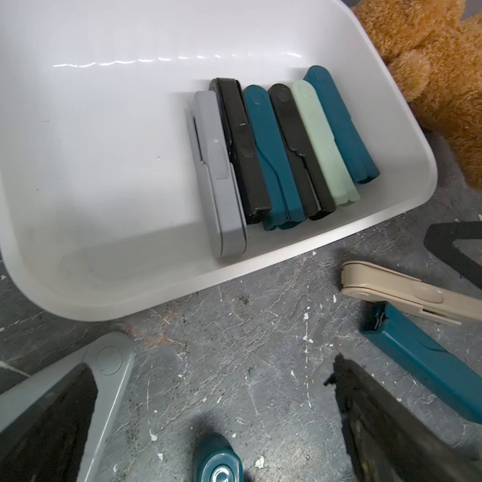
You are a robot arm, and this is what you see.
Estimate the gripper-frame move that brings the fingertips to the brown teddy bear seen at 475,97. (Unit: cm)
29.5 to the right, 7.6 up, 27.5 forward
